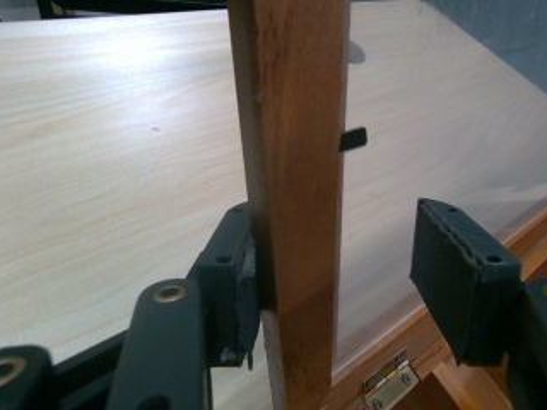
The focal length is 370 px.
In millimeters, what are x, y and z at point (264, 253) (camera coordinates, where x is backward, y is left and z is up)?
(-77, 2, -10)

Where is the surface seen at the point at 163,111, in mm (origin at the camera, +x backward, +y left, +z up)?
(-264, 76, 64)

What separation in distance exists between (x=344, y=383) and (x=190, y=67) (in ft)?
0.871

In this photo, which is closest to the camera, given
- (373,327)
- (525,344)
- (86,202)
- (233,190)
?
(525,344)

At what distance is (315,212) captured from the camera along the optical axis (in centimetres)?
7.3

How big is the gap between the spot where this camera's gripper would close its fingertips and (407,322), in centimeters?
5.0

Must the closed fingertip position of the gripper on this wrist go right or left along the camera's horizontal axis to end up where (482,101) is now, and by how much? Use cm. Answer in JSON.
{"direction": "right", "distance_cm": 4.7}

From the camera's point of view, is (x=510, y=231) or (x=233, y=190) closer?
(x=510, y=231)

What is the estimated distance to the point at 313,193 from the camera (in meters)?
0.071

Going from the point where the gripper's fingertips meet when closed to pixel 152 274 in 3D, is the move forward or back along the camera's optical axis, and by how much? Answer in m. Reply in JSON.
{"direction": "forward", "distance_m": 0.081}

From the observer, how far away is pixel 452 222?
0.264 ft

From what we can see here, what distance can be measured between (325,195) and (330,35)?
29 millimetres

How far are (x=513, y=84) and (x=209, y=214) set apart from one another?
0.539ft

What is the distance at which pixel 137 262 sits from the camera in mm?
196

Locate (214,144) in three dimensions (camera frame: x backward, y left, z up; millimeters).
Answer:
(-256, 39, 41)

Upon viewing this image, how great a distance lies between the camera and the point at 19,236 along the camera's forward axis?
0.623 feet

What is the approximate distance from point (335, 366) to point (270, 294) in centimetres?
4.4

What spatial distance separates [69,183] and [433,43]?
0.199 meters

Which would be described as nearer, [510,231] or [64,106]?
[510,231]

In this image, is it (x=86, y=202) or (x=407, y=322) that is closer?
(x=407, y=322)

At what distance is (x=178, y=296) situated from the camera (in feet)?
0.222

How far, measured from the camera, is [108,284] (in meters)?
0.185

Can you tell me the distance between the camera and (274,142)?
63mm

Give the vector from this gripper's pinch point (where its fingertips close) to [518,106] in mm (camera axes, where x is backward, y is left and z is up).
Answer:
(-26, -78, 46)

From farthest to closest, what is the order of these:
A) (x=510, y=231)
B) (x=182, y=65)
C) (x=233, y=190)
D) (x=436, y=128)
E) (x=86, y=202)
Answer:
(x=182, y=65) → (x=233, y=190) → (x=86, y=202) → (x=510, y=231) → (x=436, y=128)

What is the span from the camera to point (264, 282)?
0.081 metres

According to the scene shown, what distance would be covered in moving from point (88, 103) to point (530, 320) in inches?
10.53
